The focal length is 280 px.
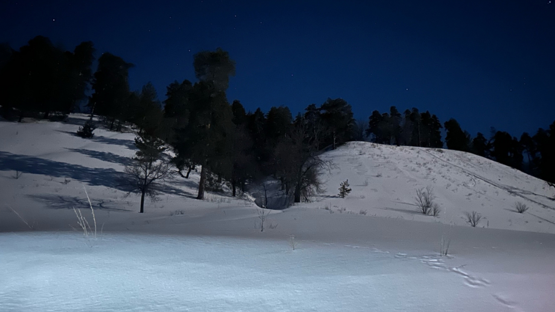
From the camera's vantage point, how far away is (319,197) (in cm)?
2562

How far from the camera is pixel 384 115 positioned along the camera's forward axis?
224ft

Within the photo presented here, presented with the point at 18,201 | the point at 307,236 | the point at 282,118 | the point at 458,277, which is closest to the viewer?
the point at 458,277

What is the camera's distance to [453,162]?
4556 centimetres

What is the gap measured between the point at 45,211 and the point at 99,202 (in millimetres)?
4053

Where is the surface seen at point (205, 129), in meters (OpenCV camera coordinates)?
(-6.00, -2.23, 23.77)

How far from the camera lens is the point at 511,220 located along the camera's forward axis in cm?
1934

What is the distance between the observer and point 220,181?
3225 centimetres

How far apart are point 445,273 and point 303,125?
21943 mm

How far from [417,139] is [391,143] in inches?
227

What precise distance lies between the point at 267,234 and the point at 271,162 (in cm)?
2283

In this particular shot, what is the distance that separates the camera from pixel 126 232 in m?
5.18

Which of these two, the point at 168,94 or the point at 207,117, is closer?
the point at 207,117

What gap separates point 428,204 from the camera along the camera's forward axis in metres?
19.7

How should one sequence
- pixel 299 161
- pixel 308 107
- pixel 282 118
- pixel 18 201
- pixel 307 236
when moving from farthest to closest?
pixel 308 107 > pixel 282 118 > pixel 299 161 > pixel 18 201 > pixel 307 236

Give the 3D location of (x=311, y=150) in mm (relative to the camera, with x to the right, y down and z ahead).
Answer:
(2737, -430, 22547)

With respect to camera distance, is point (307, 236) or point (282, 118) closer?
point (307, 236)

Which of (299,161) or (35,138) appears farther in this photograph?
(35,138)

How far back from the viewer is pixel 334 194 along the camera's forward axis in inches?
1073

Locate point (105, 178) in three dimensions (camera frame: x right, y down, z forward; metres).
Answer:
(-14.78, 1.95, 24.36)

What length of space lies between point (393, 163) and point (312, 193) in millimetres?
19828

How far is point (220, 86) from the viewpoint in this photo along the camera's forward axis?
24.4 metres

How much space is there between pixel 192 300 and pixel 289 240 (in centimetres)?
254
